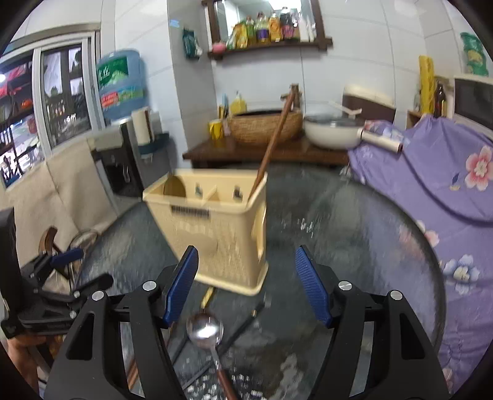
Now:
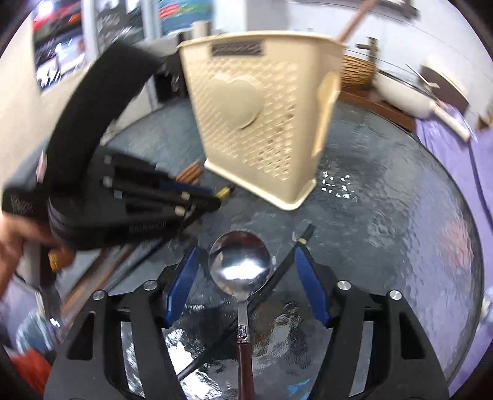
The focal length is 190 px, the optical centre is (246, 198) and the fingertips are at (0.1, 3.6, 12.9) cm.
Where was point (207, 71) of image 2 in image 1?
[172, 222]
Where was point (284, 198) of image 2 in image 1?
[249, 287]
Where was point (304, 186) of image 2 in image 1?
[260, 273]
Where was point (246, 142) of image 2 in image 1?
[212, 264]
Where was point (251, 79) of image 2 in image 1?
[206, 232]
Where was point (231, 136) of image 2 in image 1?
[201, 259]
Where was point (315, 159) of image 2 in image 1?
[262, 256]
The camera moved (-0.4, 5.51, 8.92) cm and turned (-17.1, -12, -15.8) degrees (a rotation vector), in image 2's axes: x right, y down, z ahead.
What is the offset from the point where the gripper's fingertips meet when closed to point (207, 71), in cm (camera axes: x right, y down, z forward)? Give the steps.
Match in image 1: (172, 222)
Lens distortion: too large to triangulate
Depth by eye ≈ 13.6 cm
Right of the camera ≈ -3.4 cm
Down from the camera ≈ -11.1 cm
From the fingertips = (right, down, depth) − fingertips = (-3.4, -11.1, 13.6) − (0.1, 3.6, 12.9) = (-3.5, -14.7, 0.7) cm
Would the fingertips close on that exact spot? no
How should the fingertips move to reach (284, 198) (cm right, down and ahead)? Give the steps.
Match in image 1: (249, 287)
Lens distortion: too large to triangulate
Depth by eye ≈ 18.5 cm
Right of the camera = (x − centre x) × depth ÷ focal length = (284 − 246) × 18.5 ÷ 190 = 3.7 cm
Down from the camera = (y − centre y) × depth ÷ focal length = (198 − 198) × 18.5 ÷ 190 = 0.0 cm
From the fingertips = (right, down, depth) − fingertips = (3.7, 0.0, 18.5) − (0.1, 3.6, 12.9) = (3.6, -3.6, 5.6) cm
Would the fingertips close on that exact spot? no
